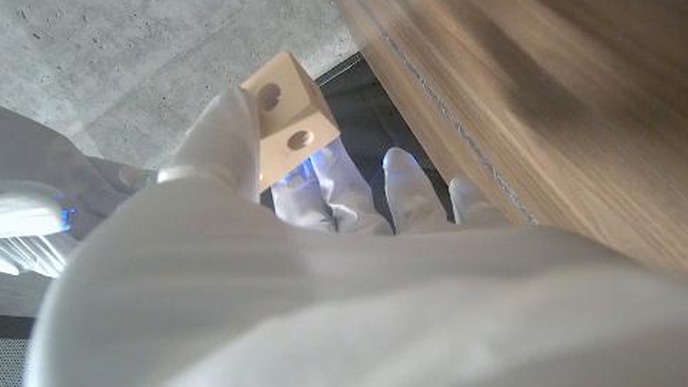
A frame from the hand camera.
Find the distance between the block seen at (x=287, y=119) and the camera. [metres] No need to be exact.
0.14 m.
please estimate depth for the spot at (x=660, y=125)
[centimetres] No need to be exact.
11 cm.
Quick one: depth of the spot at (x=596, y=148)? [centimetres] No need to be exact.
15 cm.
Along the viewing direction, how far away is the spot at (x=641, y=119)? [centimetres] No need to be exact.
12 cm.
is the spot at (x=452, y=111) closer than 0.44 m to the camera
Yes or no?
Yes.
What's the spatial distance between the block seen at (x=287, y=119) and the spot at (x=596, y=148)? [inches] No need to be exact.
6 in.
